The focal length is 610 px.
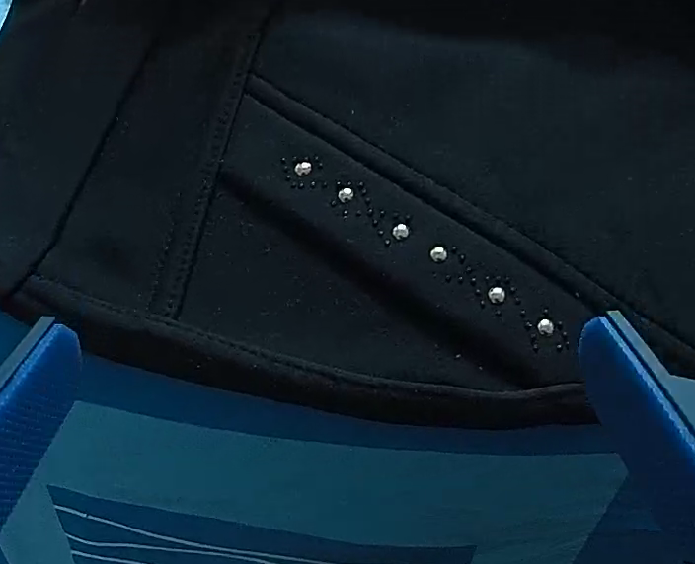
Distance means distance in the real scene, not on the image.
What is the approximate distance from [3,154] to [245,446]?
12.0 centimetres

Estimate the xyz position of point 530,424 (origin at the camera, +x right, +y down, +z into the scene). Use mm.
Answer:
(46, 37, 146)

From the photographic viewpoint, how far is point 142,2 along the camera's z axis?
195mm

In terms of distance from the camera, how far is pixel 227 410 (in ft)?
0.529

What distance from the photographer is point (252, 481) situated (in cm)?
17.2

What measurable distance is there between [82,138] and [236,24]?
6.5cm

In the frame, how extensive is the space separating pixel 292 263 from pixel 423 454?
0.063 meters

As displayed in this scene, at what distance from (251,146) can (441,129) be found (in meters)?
0.056

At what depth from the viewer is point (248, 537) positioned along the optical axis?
0.188 m

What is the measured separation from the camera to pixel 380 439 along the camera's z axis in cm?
16.2

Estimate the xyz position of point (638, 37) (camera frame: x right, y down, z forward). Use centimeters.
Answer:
(10.7, -8.3, 18.9)

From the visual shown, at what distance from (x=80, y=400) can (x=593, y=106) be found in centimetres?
18.0

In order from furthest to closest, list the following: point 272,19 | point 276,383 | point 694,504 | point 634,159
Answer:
1. point 272,19
2. point 634,159
3. point 276,383
4. point 694,504

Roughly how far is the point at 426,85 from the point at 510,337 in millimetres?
82

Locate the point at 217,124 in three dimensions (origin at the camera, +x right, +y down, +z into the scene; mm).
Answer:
(-39, -47, 175)

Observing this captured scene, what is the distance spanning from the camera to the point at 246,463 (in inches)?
6.65

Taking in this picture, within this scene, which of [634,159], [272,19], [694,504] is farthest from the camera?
[272,19]

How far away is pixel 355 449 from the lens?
0.163 meters

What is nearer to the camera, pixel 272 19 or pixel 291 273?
pixel 291 273

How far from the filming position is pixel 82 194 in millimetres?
167

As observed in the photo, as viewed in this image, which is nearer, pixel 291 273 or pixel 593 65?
pixel 291 273

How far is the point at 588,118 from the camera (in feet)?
0.570

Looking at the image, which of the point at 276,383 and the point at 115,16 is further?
the point at 115,16
